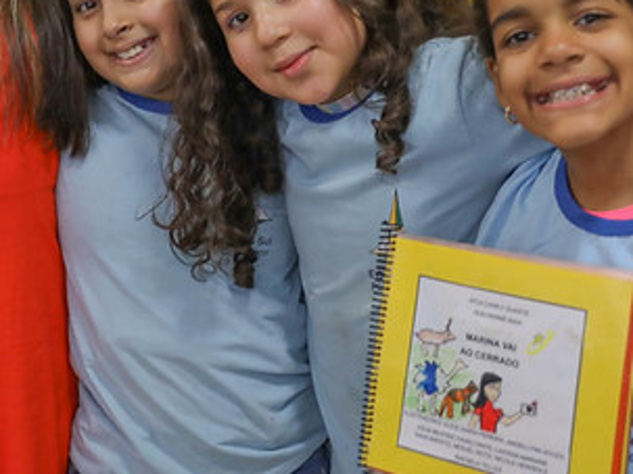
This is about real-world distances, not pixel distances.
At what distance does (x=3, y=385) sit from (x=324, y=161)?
19.7 inches

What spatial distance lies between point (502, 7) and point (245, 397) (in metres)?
0.59

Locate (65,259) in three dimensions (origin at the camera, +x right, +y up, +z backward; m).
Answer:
(-0.33, -0.03, -1.48)

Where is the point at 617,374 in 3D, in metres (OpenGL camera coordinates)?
(0.27, -0.12, -1.06)

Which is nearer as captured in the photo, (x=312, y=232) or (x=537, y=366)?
(x=537, y=366)

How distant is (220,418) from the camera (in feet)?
4.70

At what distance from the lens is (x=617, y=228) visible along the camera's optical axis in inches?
43.9

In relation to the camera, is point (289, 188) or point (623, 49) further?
point (289, 188)

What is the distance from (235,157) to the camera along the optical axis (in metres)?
1.37

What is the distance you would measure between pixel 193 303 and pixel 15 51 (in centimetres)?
39

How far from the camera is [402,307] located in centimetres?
119

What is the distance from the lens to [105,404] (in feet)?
4.78

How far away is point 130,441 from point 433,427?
45 cm

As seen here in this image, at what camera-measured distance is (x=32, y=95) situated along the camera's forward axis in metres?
1.41

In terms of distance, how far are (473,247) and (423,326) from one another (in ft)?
0.32

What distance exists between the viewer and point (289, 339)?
1.46 meters

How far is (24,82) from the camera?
55.1 inches

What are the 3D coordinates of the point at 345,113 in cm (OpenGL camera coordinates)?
(3, 15, -134)

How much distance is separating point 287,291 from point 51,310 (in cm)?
31

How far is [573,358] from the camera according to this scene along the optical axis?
3.56 feet

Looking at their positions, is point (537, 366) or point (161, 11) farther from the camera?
point (161, 11)
